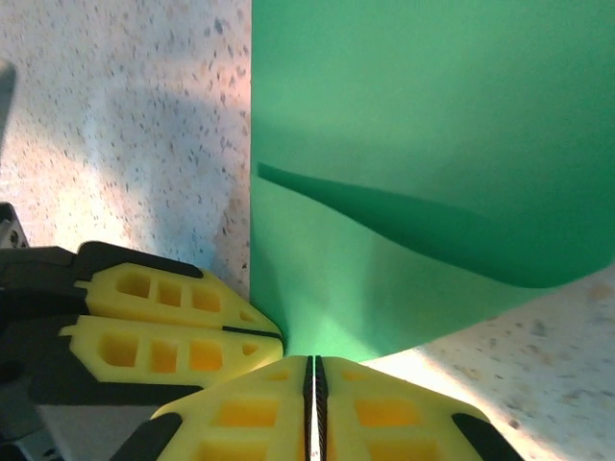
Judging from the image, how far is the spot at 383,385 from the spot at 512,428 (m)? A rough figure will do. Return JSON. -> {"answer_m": 0.04}
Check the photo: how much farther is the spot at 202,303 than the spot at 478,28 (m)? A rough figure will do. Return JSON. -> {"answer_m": 0.05}
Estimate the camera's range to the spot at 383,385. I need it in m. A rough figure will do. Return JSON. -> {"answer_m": 0.07}
